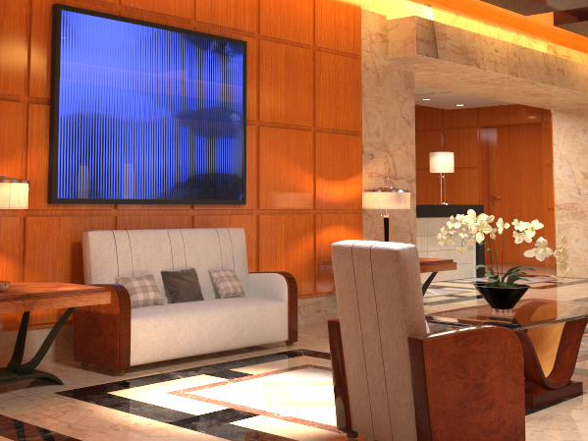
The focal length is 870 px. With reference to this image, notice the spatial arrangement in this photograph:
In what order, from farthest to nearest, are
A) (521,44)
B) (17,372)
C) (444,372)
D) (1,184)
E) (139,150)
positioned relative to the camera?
(521,44), (139,150), (17,372), (1,184), (444,372)

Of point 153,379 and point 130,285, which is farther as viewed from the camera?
point 130,285

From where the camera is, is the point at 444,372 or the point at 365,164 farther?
the point at 365,164

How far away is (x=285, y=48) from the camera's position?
8098 mm

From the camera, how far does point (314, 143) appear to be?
8473mm

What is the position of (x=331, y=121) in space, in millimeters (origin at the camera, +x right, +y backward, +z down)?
(372, -8639, -987)

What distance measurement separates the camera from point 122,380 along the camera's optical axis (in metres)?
5.70

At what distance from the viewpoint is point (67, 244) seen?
20.7ft

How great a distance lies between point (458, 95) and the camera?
14.4 m

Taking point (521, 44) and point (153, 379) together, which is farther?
point (521, 44)

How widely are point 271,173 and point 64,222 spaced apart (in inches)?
89.7

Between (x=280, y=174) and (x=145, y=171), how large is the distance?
5.42 ft

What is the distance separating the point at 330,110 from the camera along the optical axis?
8626 millimetres

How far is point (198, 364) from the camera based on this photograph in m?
6.28

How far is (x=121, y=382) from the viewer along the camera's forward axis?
5634mm

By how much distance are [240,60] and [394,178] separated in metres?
2.69

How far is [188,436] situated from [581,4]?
22.8ft

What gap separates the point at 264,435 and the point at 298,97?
14.6 feet

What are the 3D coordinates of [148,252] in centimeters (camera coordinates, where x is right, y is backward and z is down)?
(-109, -653, 24)

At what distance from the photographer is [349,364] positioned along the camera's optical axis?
14.0ft

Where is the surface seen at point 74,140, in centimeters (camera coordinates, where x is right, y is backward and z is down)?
(-161, -627, -58)

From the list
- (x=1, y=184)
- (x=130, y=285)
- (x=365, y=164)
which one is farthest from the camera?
(x=365, y=164)

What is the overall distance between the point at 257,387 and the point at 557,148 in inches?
413
